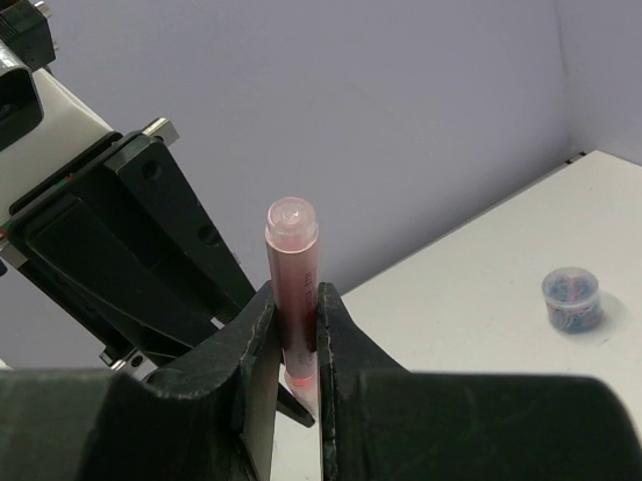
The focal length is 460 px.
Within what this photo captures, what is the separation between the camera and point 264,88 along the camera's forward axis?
2.027 feet

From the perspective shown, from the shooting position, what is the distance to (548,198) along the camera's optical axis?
0.730 meters

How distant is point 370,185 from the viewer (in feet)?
2.406

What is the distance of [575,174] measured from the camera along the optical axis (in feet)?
2.441

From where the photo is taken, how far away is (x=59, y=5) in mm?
508

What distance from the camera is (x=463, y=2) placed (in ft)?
2.123

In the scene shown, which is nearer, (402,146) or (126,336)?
(126,336)

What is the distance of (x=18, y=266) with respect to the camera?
16.3 centimetres

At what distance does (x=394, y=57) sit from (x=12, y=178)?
0.590 meters

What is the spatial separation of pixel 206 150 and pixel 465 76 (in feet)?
1.337

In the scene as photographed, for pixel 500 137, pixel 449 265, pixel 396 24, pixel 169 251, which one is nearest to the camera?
pixel 169 251

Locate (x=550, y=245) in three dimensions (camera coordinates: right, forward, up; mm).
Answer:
(328, 652, -7)

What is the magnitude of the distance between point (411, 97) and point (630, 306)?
40.1 cm

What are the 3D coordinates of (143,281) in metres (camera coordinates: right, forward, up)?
(-0.066, 0.169, -0.015)

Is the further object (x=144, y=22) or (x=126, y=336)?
(x=144, y=22)

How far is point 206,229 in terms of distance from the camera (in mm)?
186

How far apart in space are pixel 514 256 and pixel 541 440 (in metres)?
0.690

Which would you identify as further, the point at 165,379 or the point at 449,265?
the point at 449,265

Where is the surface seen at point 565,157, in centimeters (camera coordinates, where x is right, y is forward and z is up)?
(44.3, 82.5, 15.1)

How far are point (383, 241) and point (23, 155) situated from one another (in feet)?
2.173

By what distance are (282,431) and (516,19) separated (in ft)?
2.254

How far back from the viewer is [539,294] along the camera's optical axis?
600mm

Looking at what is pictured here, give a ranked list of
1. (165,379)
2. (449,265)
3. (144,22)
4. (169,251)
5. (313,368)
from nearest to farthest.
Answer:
(165,379)
(313,368)
(169,251)
(144,22)
(449,265)
